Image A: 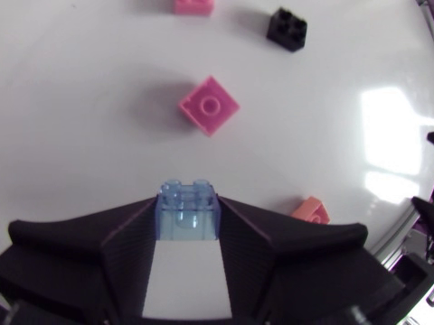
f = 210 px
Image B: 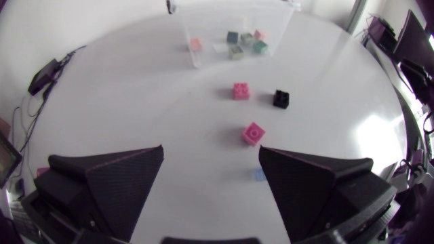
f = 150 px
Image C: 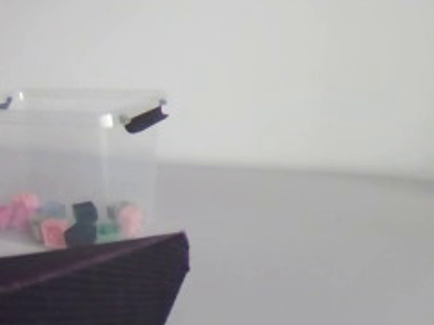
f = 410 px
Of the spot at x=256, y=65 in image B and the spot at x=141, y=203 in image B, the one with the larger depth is the spot at x=256, y=65 in image B.
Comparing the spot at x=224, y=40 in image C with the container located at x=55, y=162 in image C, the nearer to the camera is the container located at x=55, y=162 in image C.
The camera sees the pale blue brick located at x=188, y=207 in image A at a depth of 9.8 cm.
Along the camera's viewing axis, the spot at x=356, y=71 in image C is 73.2 cm out.
